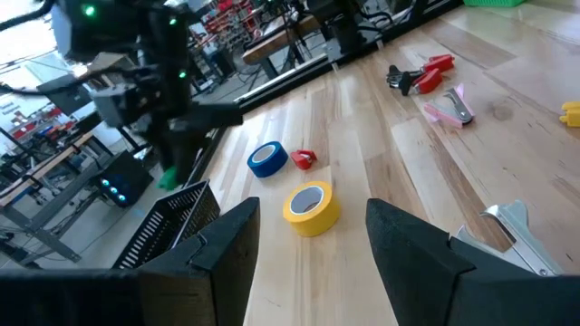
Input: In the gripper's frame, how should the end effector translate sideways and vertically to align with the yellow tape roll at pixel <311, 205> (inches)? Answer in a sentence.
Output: The in-plane displacement from the gripper axis to the yellow tape roll at pixel <311, 205> amounts to 0.4 inches right and 3.7 inches down.
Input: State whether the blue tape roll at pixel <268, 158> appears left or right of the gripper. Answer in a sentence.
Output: For the blue tape roll at pixel <268, 158>, it's left.
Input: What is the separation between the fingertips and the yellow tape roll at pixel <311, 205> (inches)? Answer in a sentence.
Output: Distance is 8.4 inches.
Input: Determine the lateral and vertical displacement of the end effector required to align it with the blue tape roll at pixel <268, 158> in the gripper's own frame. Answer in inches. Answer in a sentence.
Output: Aligning the claw with the blue tape roll at pixel <268, 158> in gripper coordinates takes 1.9 inches left and 3.4 inches down.
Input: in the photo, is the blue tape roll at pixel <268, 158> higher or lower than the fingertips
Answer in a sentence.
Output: In the photo, the blue tape roll at pixel <268, 158> appears higher than the fingertips.
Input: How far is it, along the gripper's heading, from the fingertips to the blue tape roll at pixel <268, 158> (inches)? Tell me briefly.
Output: Approx. 12.9 inches.
